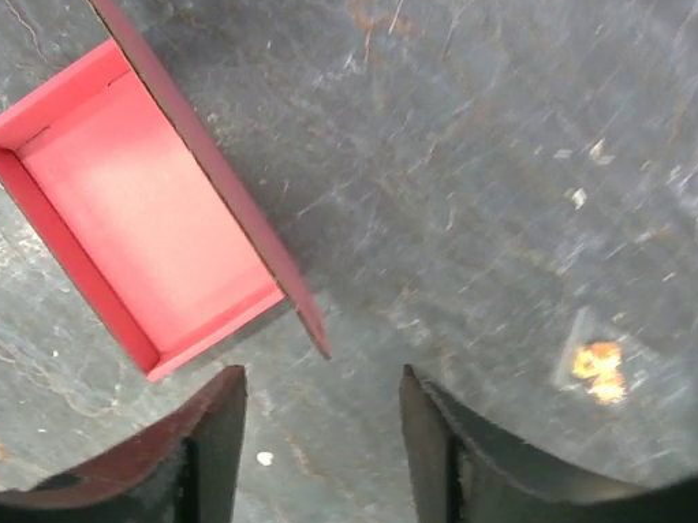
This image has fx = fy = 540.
<question>Which way should I jog the tool to line it up with the box at column 108, row 161, left or right?
(a) right
(b) left</question>
<answer>b</answer>
<question>Guess how far the box at column 108, row 161 is from the lens.
(a) 15.3 inches
(b) 24.2 inches
(c) 9.7 inches</question>
<answer>c</answer>
